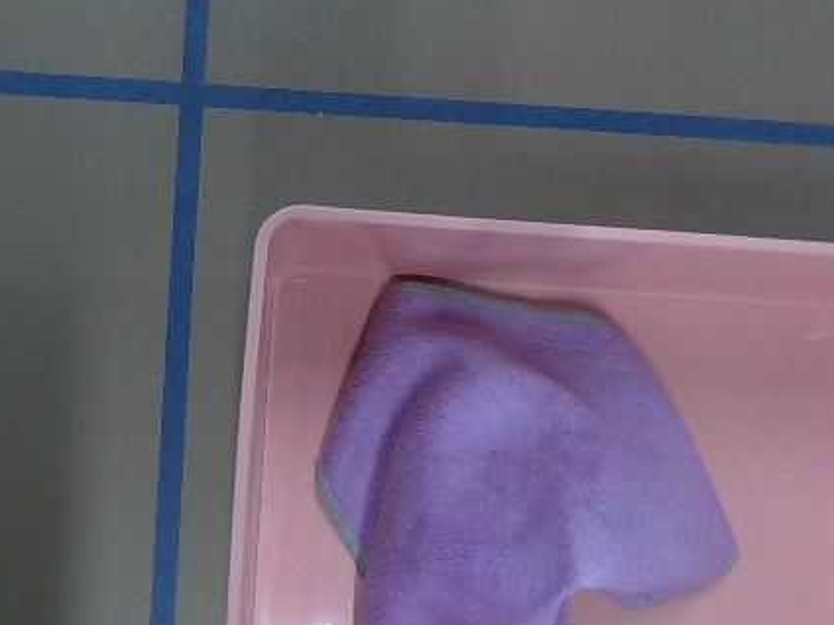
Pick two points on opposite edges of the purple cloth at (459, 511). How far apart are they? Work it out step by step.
True span ≈ 15.1 cm
Edges: (362, 595), (640, 357)
Apparent span = sqrt((640 - 362)^2 + (595 - 357)^2) = 366 px
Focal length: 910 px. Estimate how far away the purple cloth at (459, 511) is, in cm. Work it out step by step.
Distance = focal length * true span / apparent span = 910 * 15.1 / 366 = 37.5 cm
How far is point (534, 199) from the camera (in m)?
0.402
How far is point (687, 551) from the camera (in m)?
0.359
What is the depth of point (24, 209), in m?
0.382
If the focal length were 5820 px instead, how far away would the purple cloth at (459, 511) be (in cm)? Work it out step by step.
Distance = focal length * true span / apparent span = 5820 * 15.1 / 366 = 240.1 cm
